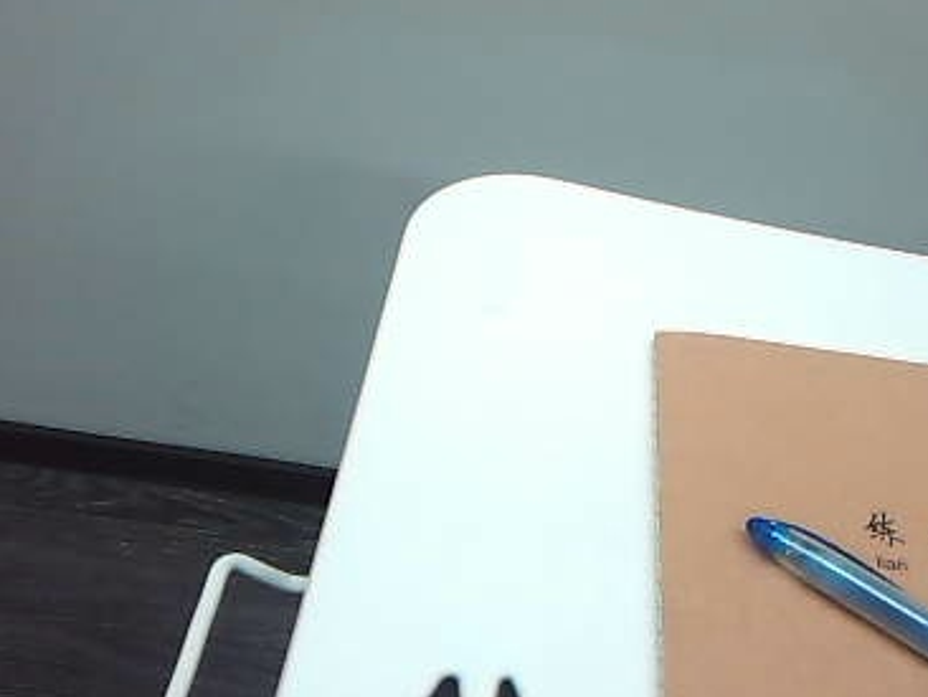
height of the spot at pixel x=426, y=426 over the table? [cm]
The spot at pixel x=426, y=426 is 0.0 centimetres above the table.
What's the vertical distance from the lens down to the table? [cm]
The camera is 27.6 centimetres above the table.
